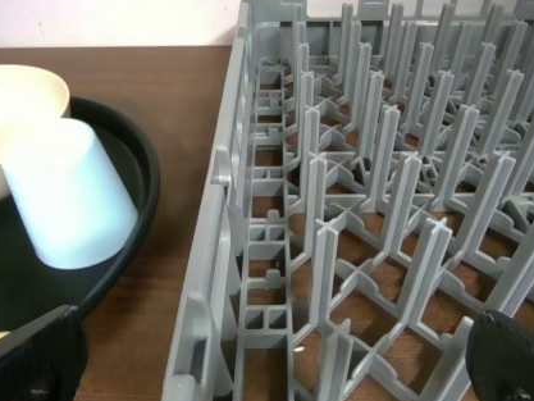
Between the round tray near (12, 288) and the image centre, which has the larger pixel x-coordinate, the centre or the object? Return JSON. -> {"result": "the centre"}
Which side edge of the image, left or right, would the round white plastic cup near (73, 203) reach if pushed sideways along the longest route out? Return JSON. -> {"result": "right"}
